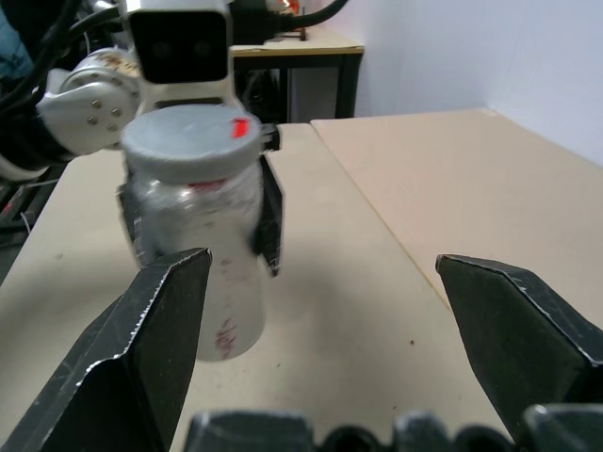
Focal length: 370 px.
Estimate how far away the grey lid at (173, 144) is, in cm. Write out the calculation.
Actual span ≈ 4.6 cm
Edge pixels: (125, 149), (260, 137)
Span in the image = √((260 − 125)² + (149 − 137)²) = 136 px
Depth = focal length × actual span / span in the image = 370 × 4.6 / 136 = 12.5 cm
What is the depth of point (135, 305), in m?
0.066
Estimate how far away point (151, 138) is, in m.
0.130
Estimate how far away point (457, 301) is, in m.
0.095
